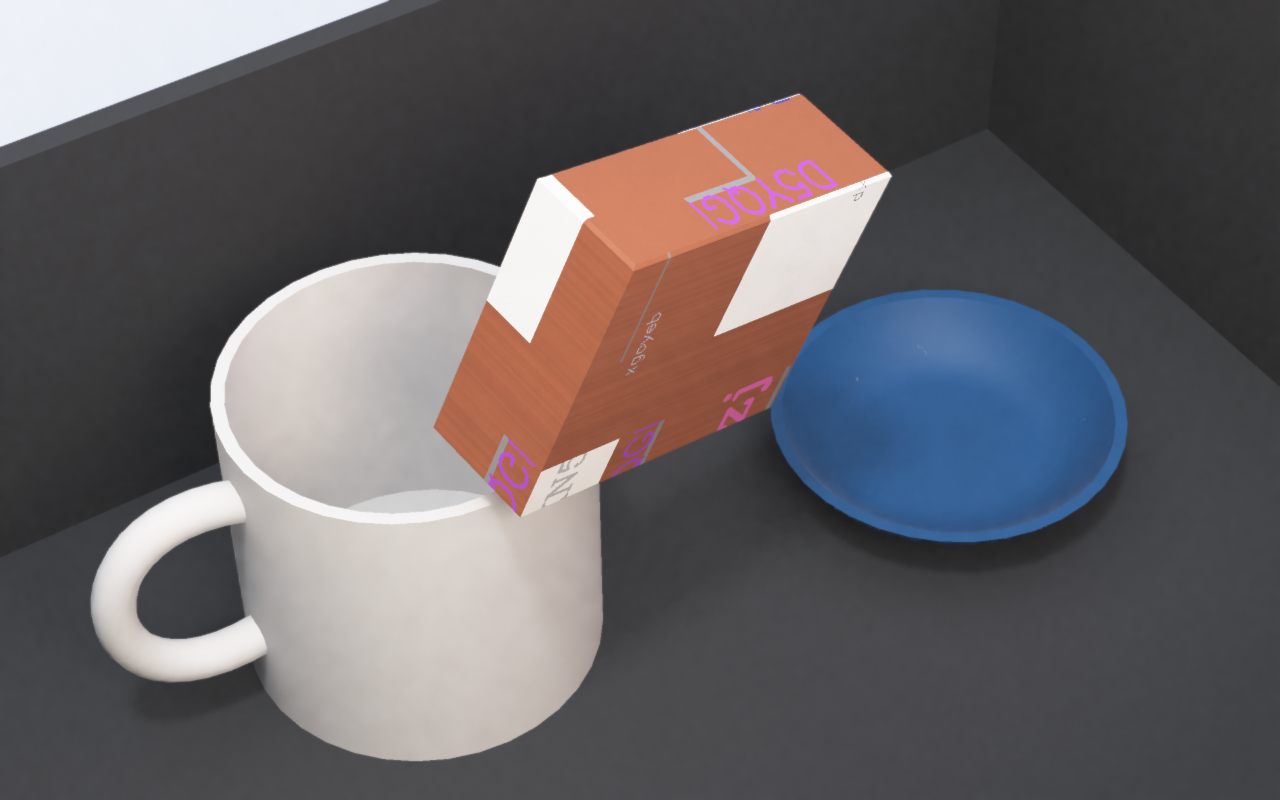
[request] Which has the larger distance to the camera, the box at 656,298 or the bowl at 950,417?
[reply] the bowl
[request] i need the depth for the mug at 366,588
(in mm)
[reply] 620 millimetres.
[request] Is the spot at pixel 898,421 less than 2000 millimetres away from where the picture was taken?
[reply] yes
